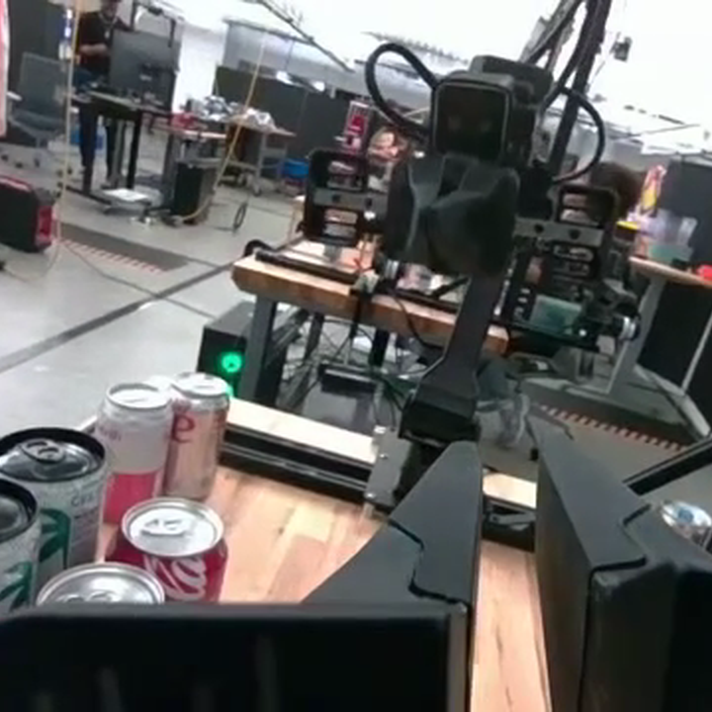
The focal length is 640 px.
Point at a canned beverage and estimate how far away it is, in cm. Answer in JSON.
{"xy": [171, 542], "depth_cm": 34.8}
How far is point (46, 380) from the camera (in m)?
2.540
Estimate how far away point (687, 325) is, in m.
4.186
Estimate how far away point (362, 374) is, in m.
2.735
